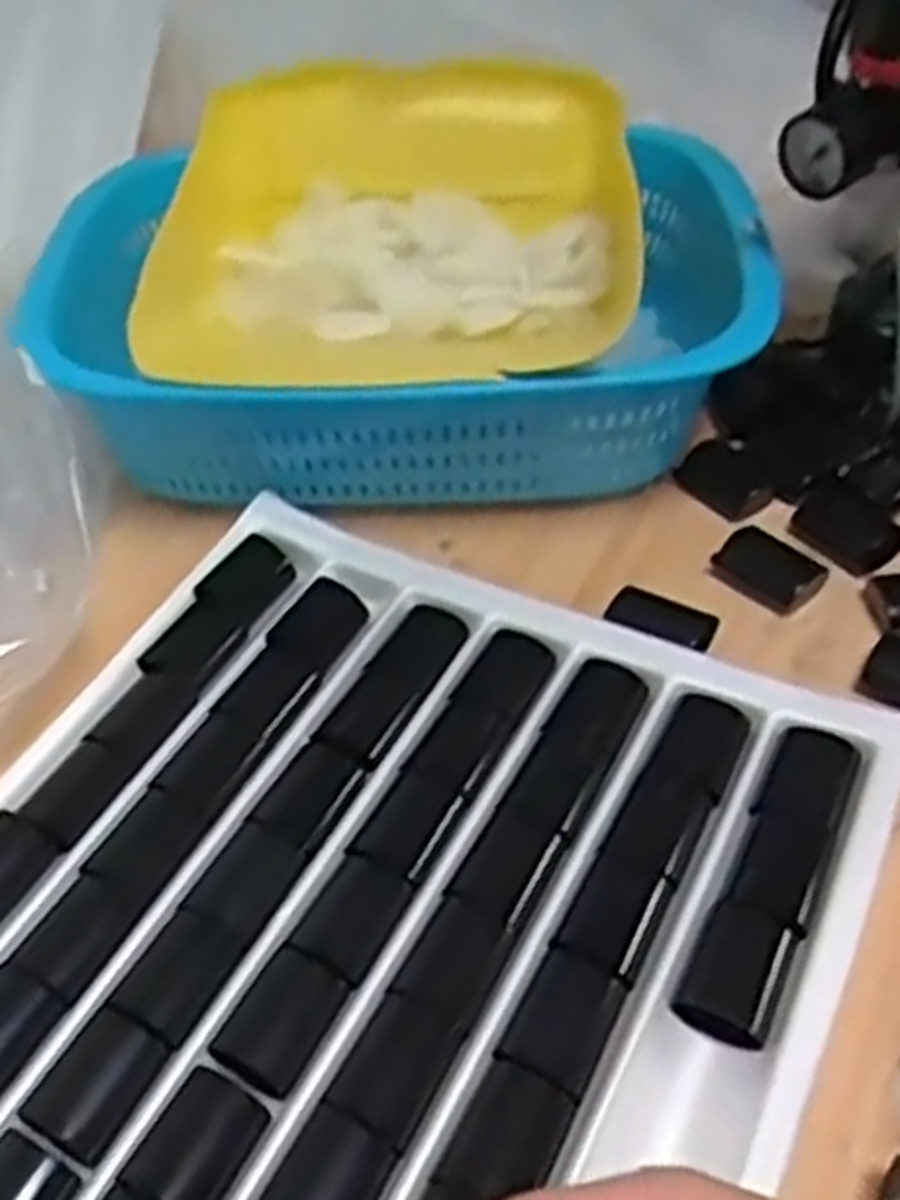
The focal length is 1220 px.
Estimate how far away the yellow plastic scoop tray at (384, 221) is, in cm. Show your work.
Opposite edges: (143, 262), (643, 253)
Physical span ≈ 30.2 cm
Span in pixels = √((643 - 143)² + (262 - 253)²) = 500 px
Distance = focal length · physical span / span in pixels = 1220 · 30.2 / 500 = 73.7 cm
